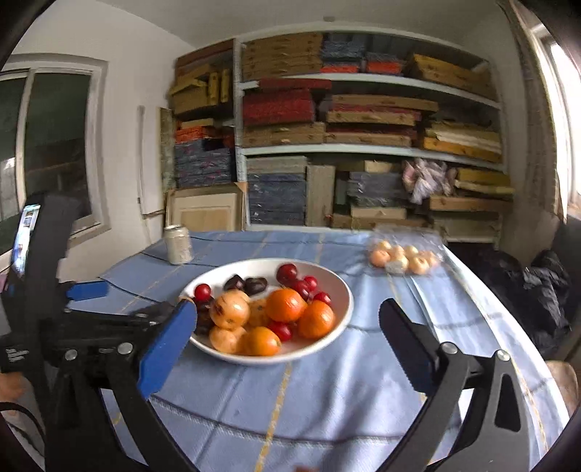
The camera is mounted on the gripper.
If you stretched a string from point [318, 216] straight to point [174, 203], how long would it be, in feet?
3.4

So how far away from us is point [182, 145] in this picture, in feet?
4.9

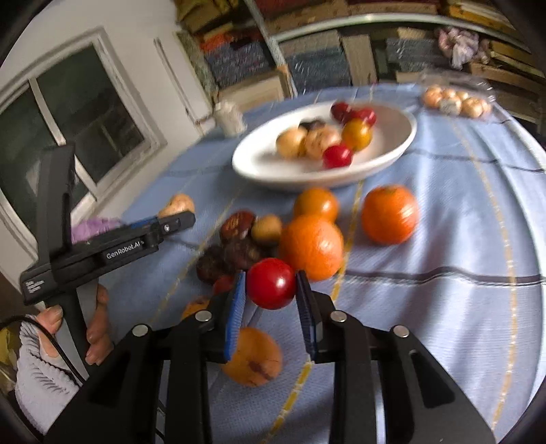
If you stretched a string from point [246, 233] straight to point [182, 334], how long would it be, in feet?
0.4

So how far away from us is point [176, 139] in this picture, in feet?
4.3

